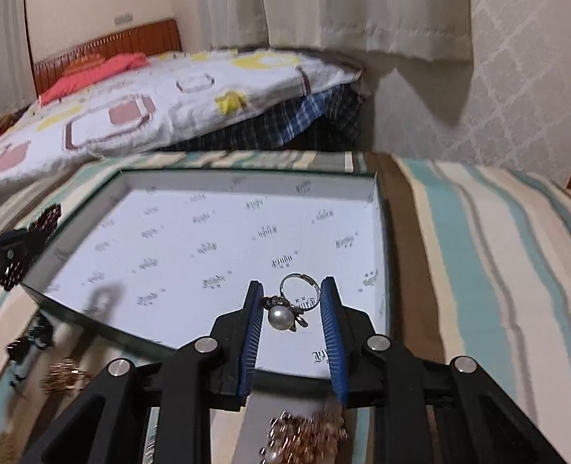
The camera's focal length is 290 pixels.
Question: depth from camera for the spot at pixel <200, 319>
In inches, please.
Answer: 8.0 inches

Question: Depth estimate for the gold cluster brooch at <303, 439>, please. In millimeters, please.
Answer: 126 millimeters

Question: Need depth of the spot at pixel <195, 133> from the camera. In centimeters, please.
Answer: 66.5 centimeters

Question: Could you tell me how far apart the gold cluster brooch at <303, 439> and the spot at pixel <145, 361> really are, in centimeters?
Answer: 12.1 centimeters

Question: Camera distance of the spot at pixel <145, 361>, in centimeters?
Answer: 17.6 centimeters

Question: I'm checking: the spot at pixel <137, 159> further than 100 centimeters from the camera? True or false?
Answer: false

